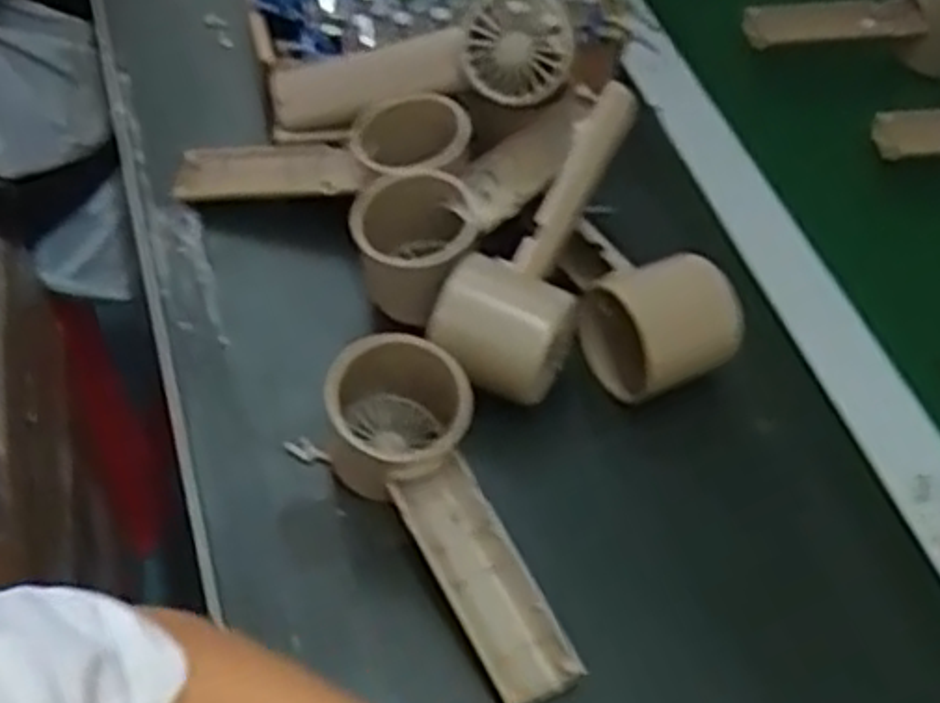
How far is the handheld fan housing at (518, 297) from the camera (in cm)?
50.1
